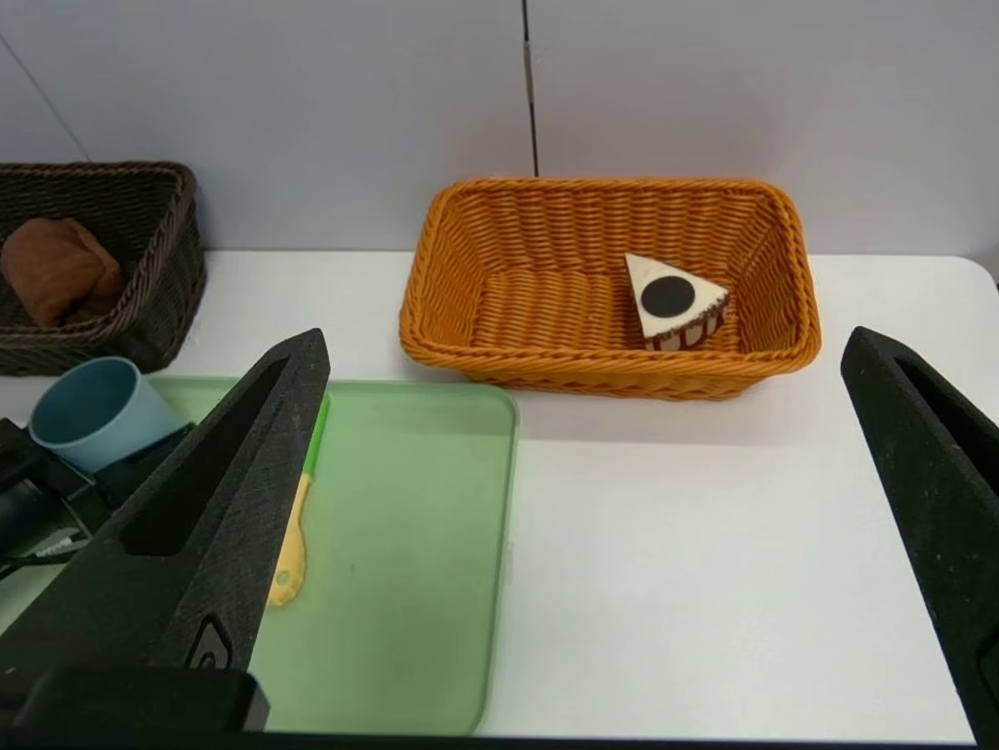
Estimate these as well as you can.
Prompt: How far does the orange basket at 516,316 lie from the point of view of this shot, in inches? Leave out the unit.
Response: 23.4

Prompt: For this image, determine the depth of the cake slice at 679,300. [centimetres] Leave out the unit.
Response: 51.4

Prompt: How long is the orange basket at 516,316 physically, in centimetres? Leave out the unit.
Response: 29.8

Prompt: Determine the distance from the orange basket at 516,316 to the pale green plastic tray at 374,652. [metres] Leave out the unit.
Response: 0.294

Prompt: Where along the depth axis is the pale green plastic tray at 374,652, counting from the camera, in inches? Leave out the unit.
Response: 17.3

